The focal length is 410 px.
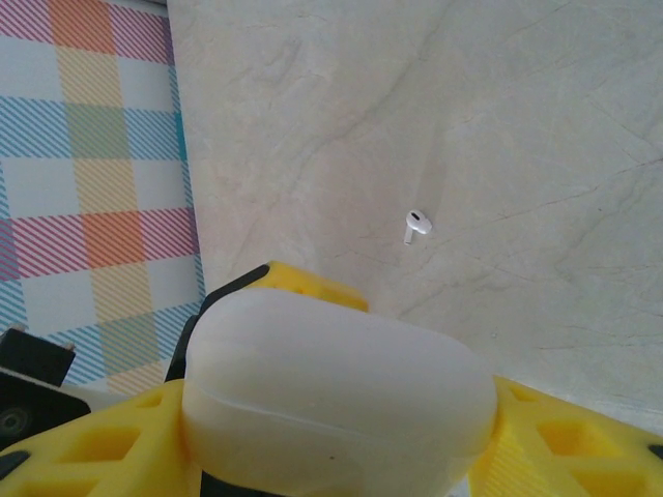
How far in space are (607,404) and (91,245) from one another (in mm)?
680

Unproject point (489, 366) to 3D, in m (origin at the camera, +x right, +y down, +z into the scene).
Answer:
(0.132, 0.094, 0.327)

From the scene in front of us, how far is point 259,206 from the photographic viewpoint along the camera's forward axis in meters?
0.55

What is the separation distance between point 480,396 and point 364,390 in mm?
22

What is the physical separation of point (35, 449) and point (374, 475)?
0.06 meters

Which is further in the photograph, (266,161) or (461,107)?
(266,161)

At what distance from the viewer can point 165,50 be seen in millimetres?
737

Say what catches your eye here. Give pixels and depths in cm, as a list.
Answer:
- white pebble-shaped charging case (332,388): 6.5 cm

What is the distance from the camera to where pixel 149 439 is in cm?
6.7

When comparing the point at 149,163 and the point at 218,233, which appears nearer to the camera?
the point at 218,233

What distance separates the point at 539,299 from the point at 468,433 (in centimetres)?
25.7

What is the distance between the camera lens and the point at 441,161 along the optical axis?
0.34 m

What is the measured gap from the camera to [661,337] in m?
0.24

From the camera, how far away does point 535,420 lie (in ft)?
0.23

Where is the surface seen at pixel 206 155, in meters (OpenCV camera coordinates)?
(-0.188, -0.148, 0.638)

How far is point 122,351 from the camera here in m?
0.66

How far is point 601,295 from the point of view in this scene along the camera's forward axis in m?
0.26

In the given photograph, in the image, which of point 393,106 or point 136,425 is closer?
point 136,425
